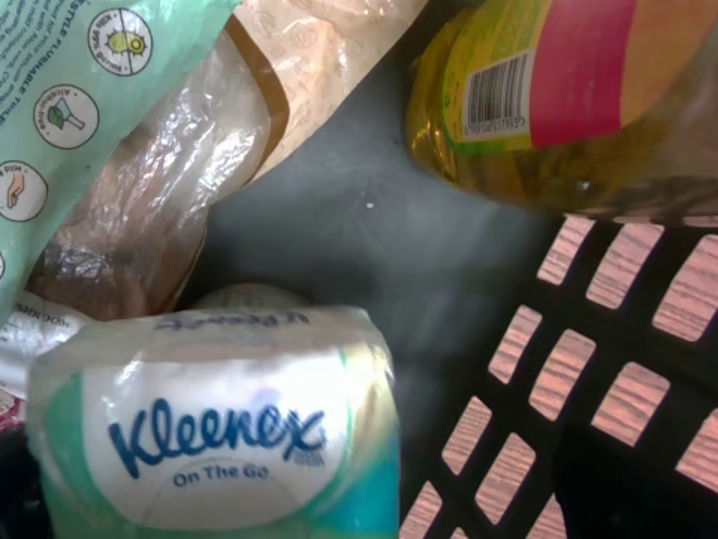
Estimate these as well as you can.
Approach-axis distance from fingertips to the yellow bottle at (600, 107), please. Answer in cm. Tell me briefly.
Around 1.3 centimetres forward.
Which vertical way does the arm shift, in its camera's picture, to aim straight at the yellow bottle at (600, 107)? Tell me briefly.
The answer is up.
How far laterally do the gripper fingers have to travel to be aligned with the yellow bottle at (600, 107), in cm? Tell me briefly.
Looks like 4.9 centimetres to the right.
